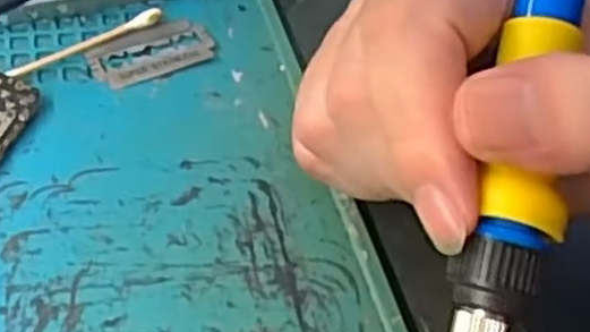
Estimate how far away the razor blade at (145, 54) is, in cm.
27.8
